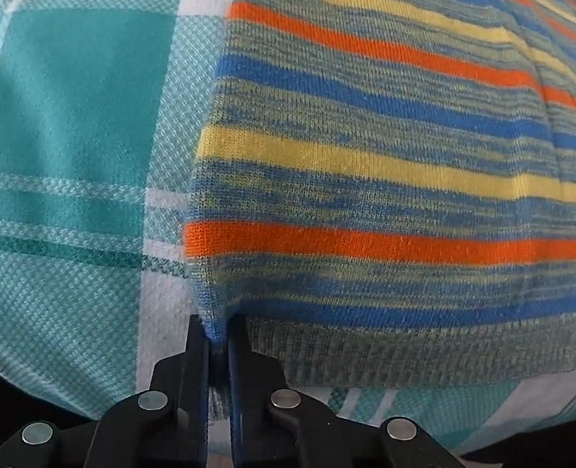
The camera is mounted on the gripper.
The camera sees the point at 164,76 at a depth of 11.3 cm.
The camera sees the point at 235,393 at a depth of 8.0 cm.
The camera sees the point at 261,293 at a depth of 11.3 cm.
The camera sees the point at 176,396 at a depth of 7.7 cm.
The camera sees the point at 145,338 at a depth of 11.3 cm.
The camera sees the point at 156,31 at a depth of 11.7 cm.
